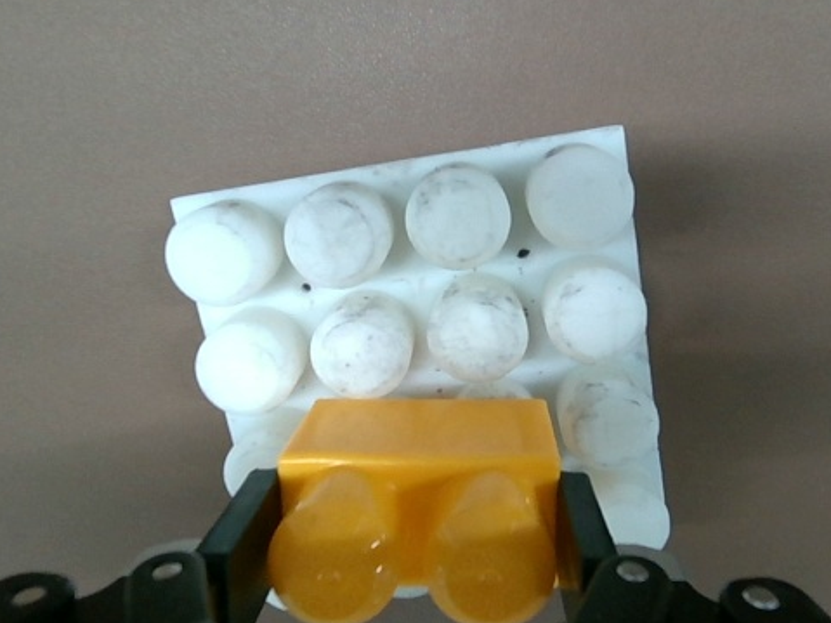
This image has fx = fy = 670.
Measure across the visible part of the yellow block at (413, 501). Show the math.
Actual size ≈ 4.5 cm
Edges: (413, 584), (415, 399)
Apparent size = √((415 − 413)² + (584 − 399)²) = 185 px
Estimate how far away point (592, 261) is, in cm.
18.4
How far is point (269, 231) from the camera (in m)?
0.18
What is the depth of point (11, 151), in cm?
19.4
